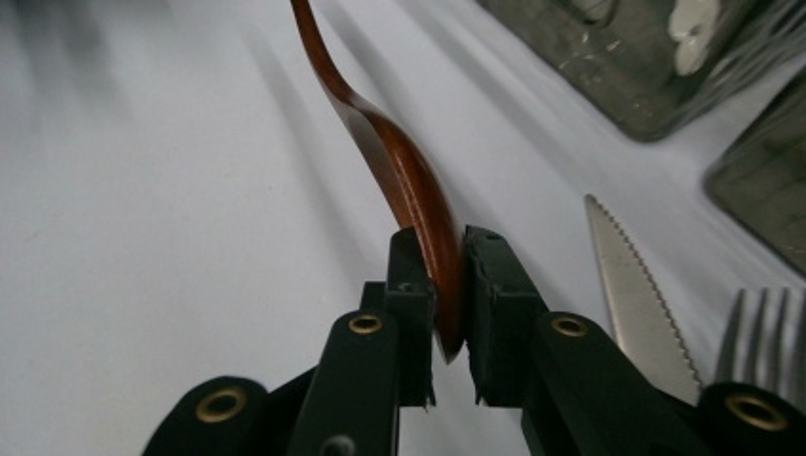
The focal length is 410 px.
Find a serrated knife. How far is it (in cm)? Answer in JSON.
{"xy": [632, 293], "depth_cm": 13.1}
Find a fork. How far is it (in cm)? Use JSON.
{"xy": [759, 329], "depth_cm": 12.2}
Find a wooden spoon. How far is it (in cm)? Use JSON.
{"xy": [400, 171], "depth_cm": 9.0}
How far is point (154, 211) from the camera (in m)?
0.175
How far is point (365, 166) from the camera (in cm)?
16.9
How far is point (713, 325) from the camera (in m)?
0.125
